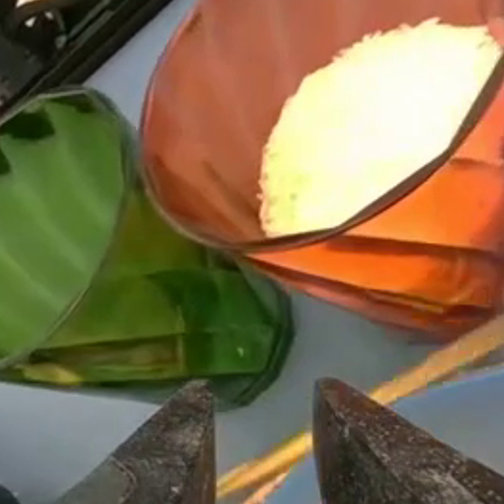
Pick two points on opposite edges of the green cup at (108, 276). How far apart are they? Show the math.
Real span ≈ 7.1 cm
Edges: (94, 389), (128, 124)
Span in pixels = √((128 − 94)² + (389 − 124)²) = 267 px
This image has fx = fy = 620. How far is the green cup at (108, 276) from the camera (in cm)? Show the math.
Depth = focal length × real span / span in pixels = 620 × 7.1 / 267 = 16.5 cm
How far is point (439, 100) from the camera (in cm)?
14.4
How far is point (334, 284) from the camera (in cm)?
13.6
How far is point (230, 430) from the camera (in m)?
0.236
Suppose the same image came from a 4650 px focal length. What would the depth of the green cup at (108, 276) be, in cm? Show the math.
Depth = focal length × real span / span in pixels = 4650 × 7.1 / 267 = 123.7 cm
